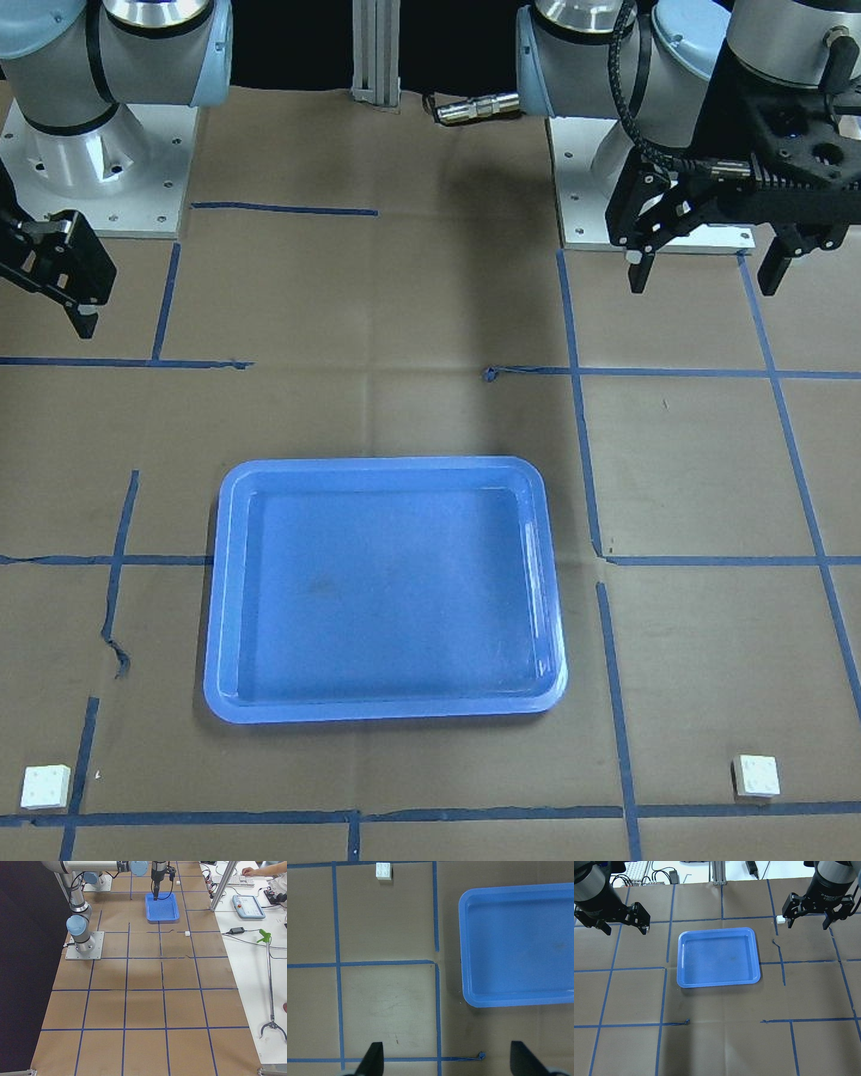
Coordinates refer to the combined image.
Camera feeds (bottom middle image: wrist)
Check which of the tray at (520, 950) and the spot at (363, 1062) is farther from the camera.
tray at (520, 950)

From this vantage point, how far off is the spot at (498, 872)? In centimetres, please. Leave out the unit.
48.6

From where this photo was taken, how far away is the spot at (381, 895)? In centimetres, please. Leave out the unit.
49.8

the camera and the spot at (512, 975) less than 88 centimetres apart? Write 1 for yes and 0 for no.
1

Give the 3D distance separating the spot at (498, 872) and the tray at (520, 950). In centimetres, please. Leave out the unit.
19.1

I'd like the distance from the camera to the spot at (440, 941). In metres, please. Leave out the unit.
0.498

